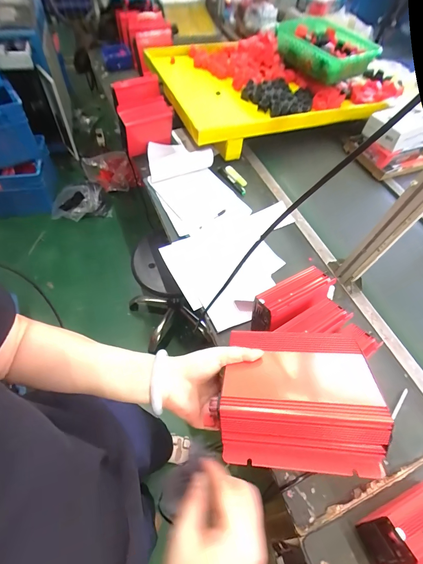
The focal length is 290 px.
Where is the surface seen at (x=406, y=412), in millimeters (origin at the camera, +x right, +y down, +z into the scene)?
(422, 283, 621)

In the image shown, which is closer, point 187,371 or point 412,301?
point 187,371

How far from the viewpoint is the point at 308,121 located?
99.5 cm

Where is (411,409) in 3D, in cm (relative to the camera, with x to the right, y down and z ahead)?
(43.6, 27.7, 62.6)

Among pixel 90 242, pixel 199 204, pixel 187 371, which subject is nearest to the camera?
pixel 187 371

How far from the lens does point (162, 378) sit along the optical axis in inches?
13.24

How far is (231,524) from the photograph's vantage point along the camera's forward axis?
25.3 cm

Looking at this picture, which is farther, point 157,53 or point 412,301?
point 157,53

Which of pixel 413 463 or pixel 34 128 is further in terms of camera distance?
pixel 34 128

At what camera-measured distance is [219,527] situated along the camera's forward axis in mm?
253

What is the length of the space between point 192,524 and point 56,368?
0.685 ft

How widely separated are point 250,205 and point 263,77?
533 millimetres

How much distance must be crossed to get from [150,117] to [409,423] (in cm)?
107.3

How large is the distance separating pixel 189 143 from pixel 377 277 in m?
0.845

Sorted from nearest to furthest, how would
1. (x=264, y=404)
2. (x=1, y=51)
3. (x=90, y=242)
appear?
(x=264, y=404), (x=1, y=51), (x=90, y=242)

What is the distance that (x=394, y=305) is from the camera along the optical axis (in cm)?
96.4

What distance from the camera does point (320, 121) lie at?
100.2 centimetres

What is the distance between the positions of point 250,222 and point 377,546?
756mm

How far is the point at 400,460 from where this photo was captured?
576 mm

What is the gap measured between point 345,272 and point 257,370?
38.9cm

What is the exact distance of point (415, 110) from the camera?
1039 mm

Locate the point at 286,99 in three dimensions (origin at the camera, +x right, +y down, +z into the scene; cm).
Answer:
(25.9, -63.1, 99.2)

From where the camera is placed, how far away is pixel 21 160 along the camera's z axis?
1.369 meters
